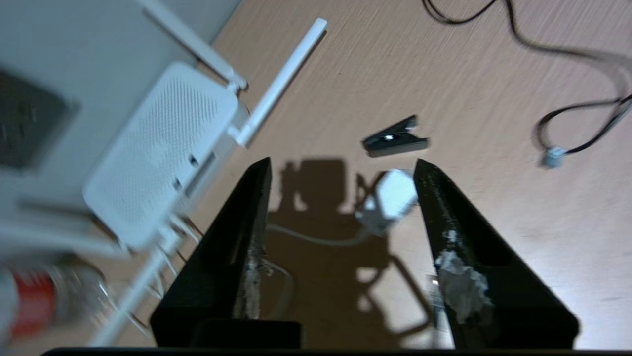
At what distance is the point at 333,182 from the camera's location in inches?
13.50

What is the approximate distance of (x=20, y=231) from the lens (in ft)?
1.10

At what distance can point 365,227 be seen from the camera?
1.060ft

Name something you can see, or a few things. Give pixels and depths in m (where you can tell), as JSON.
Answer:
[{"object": "router", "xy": [157, 157], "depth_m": 0.394}, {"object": "adapter", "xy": [393, 198]}]

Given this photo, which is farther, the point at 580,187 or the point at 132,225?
the point at 132,225

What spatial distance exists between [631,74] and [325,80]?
287 mm

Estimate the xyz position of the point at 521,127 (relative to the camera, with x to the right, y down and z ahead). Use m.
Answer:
(0.195, -0.052, 0.301)

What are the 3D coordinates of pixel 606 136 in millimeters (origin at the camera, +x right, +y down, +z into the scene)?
(257, -41, 279)

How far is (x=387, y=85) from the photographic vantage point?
349mm

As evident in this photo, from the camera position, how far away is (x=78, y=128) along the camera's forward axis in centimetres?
37.5

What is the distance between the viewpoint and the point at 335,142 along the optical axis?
35.2 centimetres

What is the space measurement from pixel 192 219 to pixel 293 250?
139 mm

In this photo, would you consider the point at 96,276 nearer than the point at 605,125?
No

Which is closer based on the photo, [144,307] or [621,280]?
[621,280]

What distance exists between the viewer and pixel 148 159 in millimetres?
397

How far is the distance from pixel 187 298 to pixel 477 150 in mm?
307

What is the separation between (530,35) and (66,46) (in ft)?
1.53

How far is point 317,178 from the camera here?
13.73 inches
